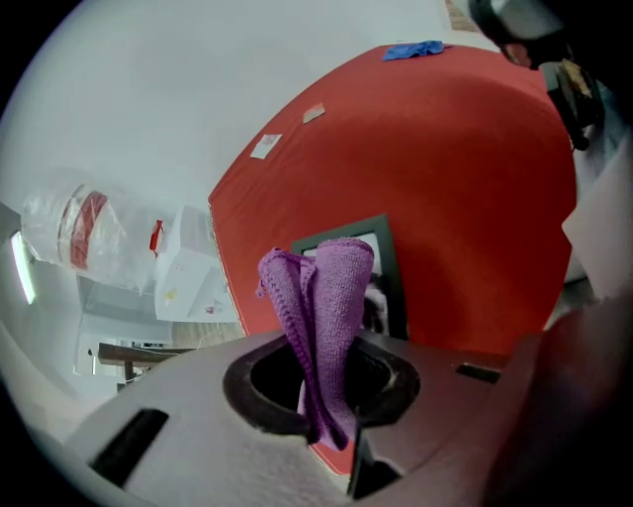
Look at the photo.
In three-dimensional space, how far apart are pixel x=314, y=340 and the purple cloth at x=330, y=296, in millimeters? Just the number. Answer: 29
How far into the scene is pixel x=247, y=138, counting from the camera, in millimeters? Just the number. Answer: 461
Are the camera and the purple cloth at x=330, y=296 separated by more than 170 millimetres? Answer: Nope
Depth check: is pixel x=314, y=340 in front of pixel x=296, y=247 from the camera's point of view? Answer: Yep
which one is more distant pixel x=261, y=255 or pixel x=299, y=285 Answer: pixel x=261, y=255
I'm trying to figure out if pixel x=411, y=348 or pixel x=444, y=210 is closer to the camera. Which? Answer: pixel x=411, y=348
